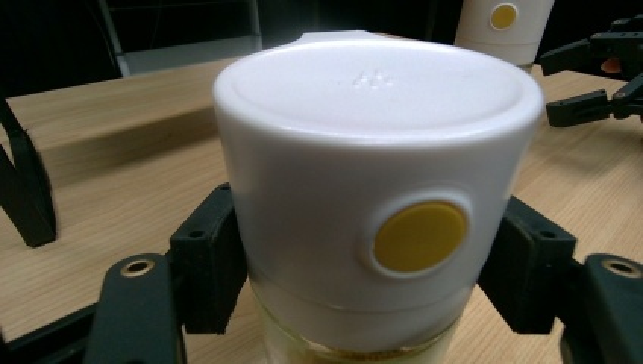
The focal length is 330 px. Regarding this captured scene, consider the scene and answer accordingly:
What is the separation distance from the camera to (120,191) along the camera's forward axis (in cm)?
28.2

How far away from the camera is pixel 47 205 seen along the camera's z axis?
255mm

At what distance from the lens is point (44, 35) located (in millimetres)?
1478

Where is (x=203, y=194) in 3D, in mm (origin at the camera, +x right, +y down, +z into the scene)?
(-99, 11, 279)

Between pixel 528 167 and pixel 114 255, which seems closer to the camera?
pixel 114 255

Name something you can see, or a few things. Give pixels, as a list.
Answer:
- round yellow button (419,235)
- white lid (370,152)

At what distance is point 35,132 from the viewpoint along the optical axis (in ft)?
1.226

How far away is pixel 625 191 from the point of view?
0.274 m

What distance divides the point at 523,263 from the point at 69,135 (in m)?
0.448

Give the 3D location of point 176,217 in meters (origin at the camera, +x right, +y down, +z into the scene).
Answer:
(-0.111, 0.028, 0.255)

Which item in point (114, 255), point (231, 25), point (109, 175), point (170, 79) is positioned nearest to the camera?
point (114, 255)

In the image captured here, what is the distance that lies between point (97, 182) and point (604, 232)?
409 mm

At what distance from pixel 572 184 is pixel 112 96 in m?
0.572

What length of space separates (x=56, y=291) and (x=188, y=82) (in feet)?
1.323

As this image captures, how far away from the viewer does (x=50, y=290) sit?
19.7cm

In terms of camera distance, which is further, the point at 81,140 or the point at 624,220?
the point at 81,140

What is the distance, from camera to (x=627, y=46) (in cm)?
30.1

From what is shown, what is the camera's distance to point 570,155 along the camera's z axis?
1.064 ft
